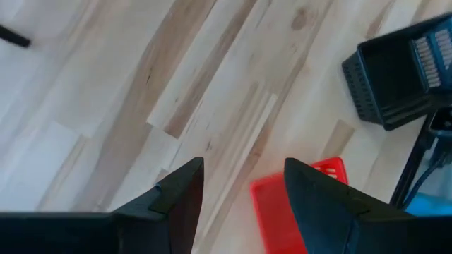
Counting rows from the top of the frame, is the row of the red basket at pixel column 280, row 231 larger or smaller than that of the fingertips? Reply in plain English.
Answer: The row number is larger for the red basket at pixel column 280, row 231.
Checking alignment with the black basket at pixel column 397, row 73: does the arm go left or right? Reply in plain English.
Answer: With respect to the fingers, the black basket at pixel column 397, row 73 is located on the right.
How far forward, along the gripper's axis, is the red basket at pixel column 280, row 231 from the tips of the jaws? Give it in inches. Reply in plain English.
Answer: Ignoring sideways offset, the red basket at pixel column 280, row 231 is ahead of the fingertips along the gripper's axis by 5.8 inches.
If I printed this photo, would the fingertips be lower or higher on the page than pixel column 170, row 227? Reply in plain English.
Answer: The fingertips are higher in the photo.
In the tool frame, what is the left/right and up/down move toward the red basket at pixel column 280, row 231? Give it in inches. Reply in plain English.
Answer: The in-plane displacement from the gripper axis to the red basket at pixel column 280, row 231 amounts to 2.4 inches right and 7.1 inches down.
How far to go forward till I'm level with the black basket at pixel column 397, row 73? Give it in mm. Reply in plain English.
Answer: Projected onto the approach axis, the distance from the fingertips to the black basket at pixel column 397, row 73 comes to 260 millimeters.
